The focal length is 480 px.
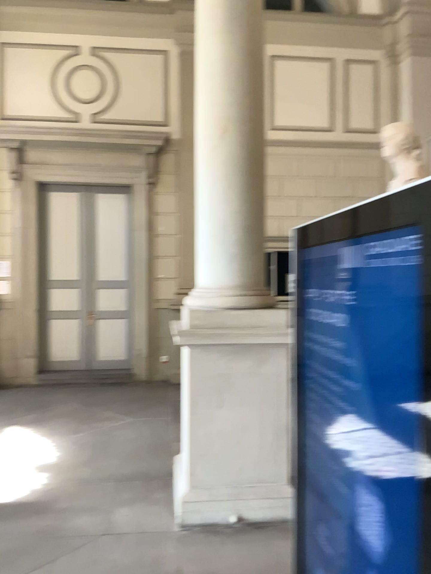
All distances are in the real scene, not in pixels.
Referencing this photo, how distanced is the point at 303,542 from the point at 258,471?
2178mm

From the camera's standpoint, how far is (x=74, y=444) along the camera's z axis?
4723 mm

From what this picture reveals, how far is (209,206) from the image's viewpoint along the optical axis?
340 cm

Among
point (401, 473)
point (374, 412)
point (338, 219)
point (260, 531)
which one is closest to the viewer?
point (401, 473)

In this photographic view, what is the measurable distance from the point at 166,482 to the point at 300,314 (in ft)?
10.3

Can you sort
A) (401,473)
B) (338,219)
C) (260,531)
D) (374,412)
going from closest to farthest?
(401,473) < (374,412) < (338,219) < (260,531)

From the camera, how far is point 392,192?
0.78 metres

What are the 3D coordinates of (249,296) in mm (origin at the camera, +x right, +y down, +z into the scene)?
(248, 109, 3428)

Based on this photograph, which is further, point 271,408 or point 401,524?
point 271,408

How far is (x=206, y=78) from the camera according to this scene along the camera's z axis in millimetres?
3414

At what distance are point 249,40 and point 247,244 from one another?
1498mm

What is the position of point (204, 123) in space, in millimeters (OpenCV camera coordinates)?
(-74, -1124, 3416)

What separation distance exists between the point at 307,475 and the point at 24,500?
311 centimetres

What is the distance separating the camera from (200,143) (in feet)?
11.3

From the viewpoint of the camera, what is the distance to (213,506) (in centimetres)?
325

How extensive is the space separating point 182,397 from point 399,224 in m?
2.69

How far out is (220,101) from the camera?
3.42 meters

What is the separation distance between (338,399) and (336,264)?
11.5 inches

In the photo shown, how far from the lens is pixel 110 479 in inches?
155

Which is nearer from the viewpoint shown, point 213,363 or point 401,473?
point 401,473

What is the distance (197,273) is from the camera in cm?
344

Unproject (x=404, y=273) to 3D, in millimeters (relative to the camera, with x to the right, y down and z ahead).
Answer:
(311, -12, 786)
